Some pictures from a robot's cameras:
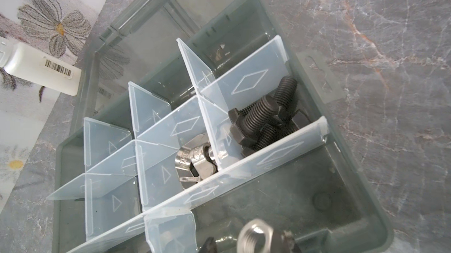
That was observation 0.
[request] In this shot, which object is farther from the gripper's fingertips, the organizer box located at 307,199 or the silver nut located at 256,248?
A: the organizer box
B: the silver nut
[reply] A
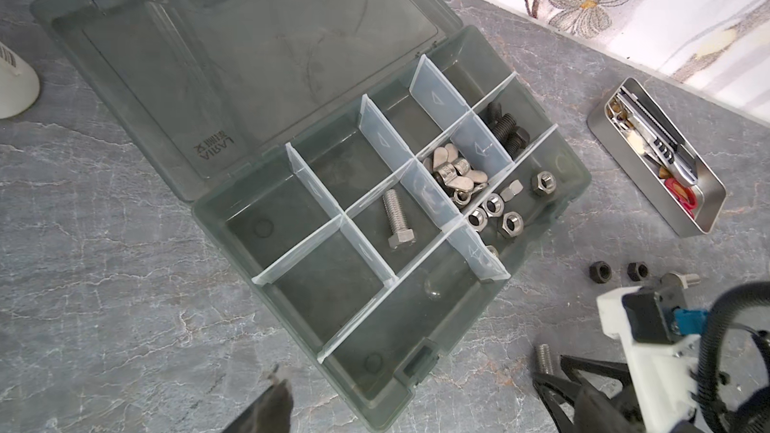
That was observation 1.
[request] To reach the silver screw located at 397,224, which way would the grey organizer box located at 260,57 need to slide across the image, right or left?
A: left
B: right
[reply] B
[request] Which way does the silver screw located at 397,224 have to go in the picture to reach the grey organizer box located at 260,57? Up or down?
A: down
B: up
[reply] B
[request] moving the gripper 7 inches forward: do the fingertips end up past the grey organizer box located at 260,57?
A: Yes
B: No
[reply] B
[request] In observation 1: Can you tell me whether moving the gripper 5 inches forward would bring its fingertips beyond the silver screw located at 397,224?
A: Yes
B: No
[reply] B
